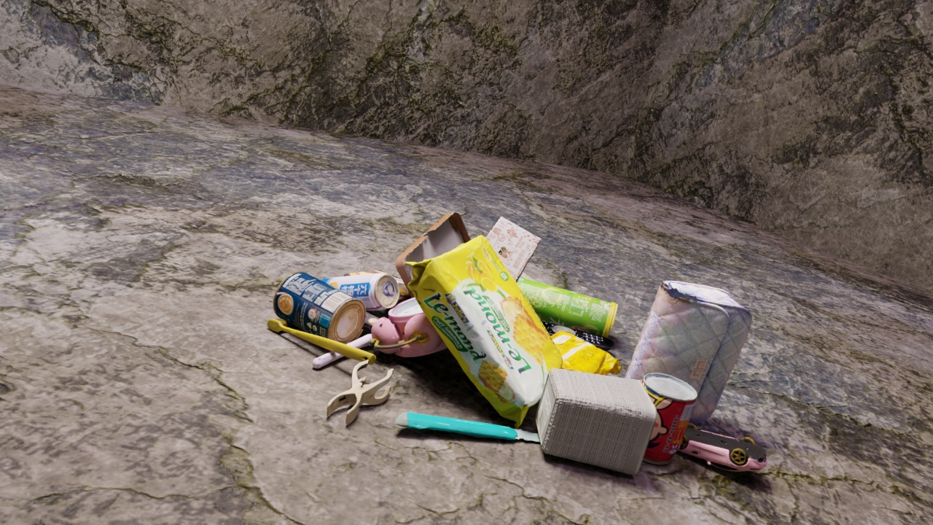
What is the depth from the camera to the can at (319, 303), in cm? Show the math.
Edge pixels: (277, 289), (362, 331)
Actual span parallel to the image plane: about 13.2 cm
Apparent span = sqrt((362 - 277)^2 + (331 - 289)^2) = 95 px
Focal length: about 670 px
Distance from the camera = focal length * actual span / apparent span = 670 * 13.2 / 95 = 93.1 cm
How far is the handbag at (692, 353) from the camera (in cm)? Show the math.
Edge pixels: (744, 306), (691, 421)
Actual span parallel to the image plane: about 17.2 cm
Apparent span = sqrt((744 - 691)^2 + (421 - 306)^2) = 127 px
Distance from the camera = focal length * actual span / apparent span = 670 * 17.2 / 127 = 90.7 cm
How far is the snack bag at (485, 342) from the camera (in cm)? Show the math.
Edge pixels: (411, 262), (519, 426)
Actual span parallel to the image plane: about 25.8 cm
Apparent span = sqrt((519 - 411)^2 + (426 - 262)^2) = 196 px
Distance from the camera = focal length * actual span / apparent span = 670 * 25.8 / 196 = 88.2 cm
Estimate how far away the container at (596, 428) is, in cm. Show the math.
Edge pixels: (538, 404), (651, 432)
Actual span parallel to the image plane: about 13.7 cm
Apparent span = sqrt((651 - 538)^2 + (432 - 404)^2) = 116 px
Distance from the camera = focal length * actual span / apparent span = 670 * 13.7 / 116 = 79.1 cm
